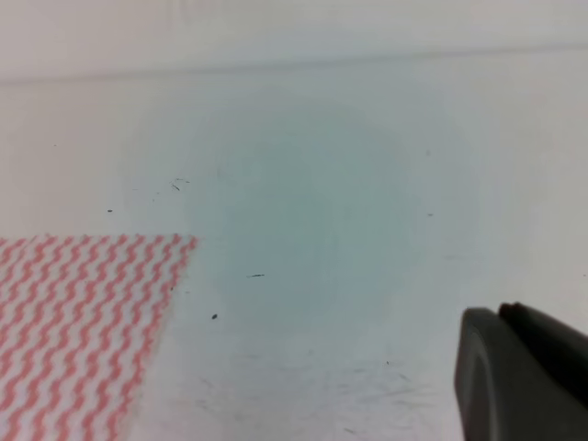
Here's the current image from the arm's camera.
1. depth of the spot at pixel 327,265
381 mm, roughly.
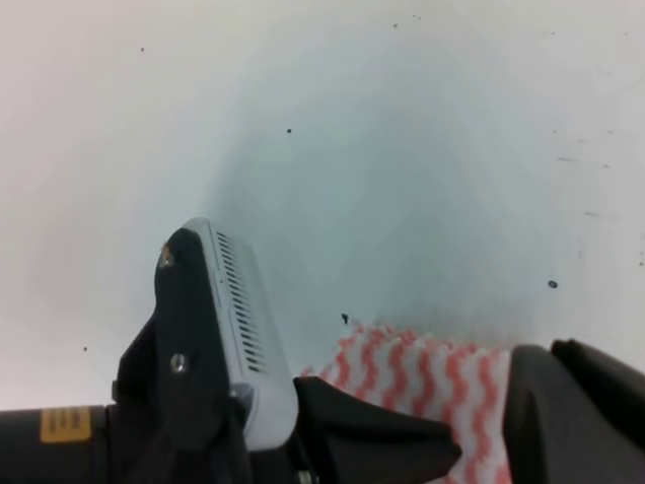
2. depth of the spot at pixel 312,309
329 mm, roughly.
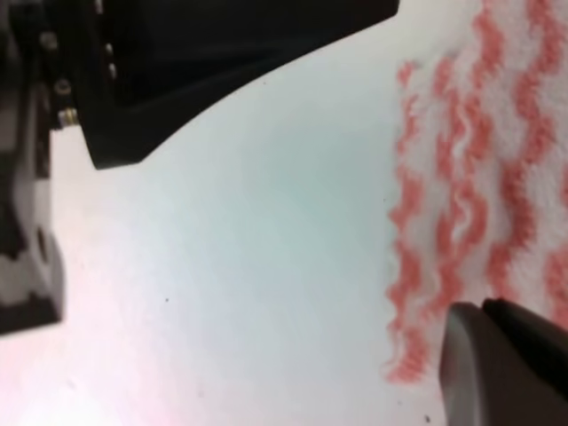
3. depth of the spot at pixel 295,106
186 mm, roughly.
